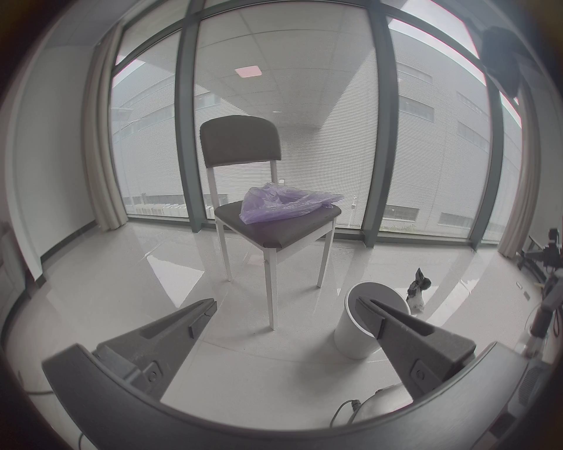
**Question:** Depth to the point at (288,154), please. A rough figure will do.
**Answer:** Approximately 41in.

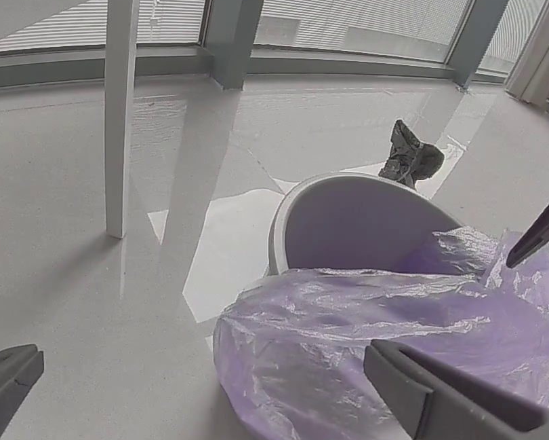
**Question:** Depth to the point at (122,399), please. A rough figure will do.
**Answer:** Approximately 13in.

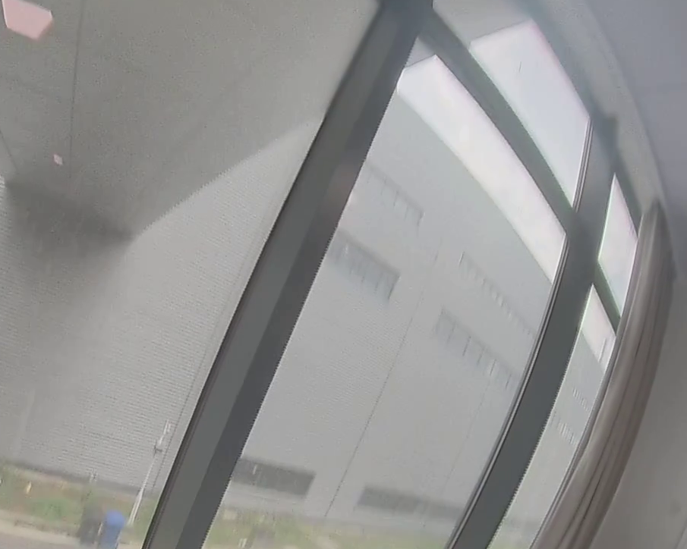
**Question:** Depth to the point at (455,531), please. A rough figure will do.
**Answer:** Approximately 60in.

